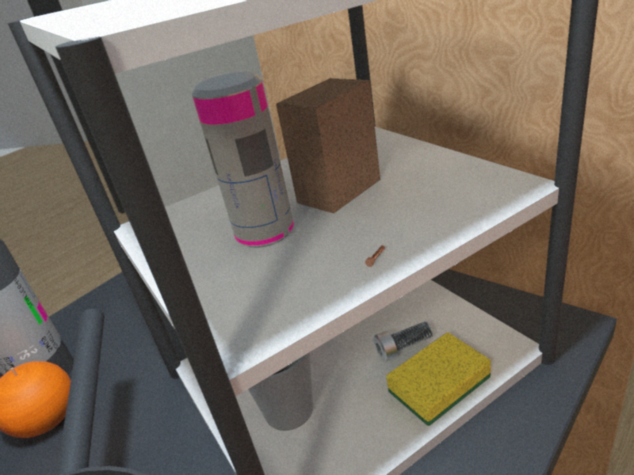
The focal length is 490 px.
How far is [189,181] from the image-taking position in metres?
2.21

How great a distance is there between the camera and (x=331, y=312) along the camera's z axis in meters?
0.33

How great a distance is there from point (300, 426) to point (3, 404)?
31.2 cm

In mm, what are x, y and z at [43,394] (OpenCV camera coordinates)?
(-292, 168, 525)

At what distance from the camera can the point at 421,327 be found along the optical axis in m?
0.55

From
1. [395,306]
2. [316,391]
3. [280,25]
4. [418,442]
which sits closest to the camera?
[280,25]

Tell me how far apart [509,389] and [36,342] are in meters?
0.54

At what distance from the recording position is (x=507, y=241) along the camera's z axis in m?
0.80

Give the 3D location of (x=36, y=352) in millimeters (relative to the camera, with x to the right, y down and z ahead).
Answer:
(-335, 138, 590)

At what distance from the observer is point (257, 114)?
1.182 ft

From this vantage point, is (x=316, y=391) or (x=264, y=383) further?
(x=316, y=391)

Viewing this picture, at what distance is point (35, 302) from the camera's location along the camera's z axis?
589 mm

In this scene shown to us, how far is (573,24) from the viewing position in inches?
13.76

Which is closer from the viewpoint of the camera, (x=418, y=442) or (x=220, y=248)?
(x=220, y=248)

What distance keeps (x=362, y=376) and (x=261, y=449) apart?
12.9 centimetres

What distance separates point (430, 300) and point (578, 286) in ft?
0.98

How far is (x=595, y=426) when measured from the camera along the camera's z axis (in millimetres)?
878

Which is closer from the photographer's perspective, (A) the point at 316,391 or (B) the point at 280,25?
(B) the point at 280,25

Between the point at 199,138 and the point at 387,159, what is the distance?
71.49 inches

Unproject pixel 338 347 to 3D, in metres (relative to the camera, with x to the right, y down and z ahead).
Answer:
(0.024, 0.128, 0.574)

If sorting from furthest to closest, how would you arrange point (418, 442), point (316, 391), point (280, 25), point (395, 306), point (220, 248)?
point (395, 306)
point (316, 391)
point (418, 442)
point (220, 248)
point (280, 25)

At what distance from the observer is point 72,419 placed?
0.40m

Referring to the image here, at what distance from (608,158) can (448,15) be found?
0.29 m
